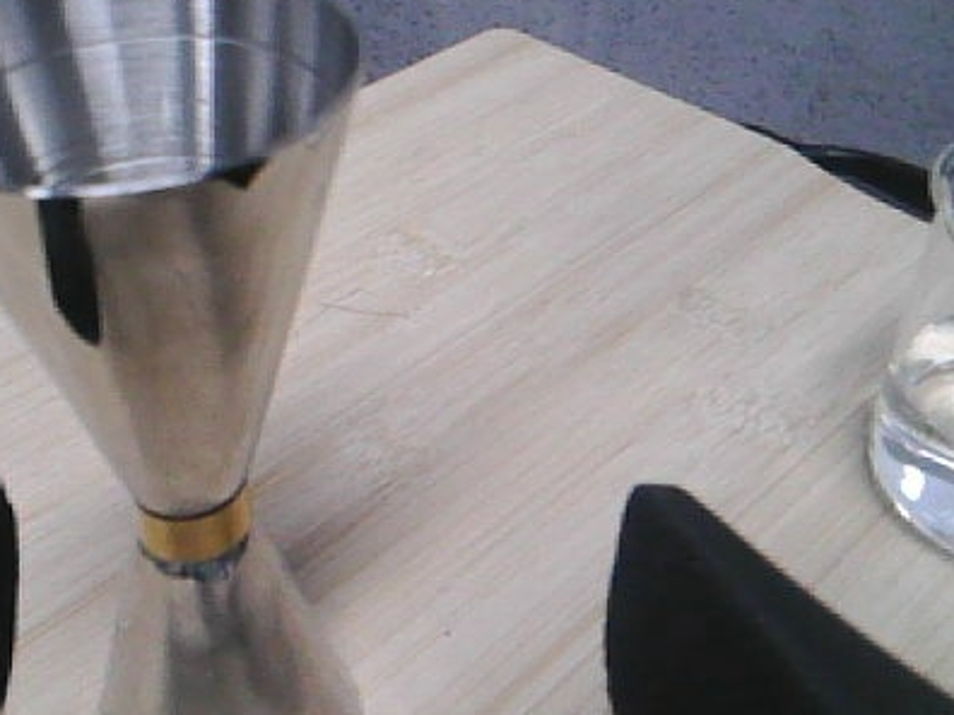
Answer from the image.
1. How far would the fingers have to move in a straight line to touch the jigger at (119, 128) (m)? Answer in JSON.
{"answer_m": 0.051}
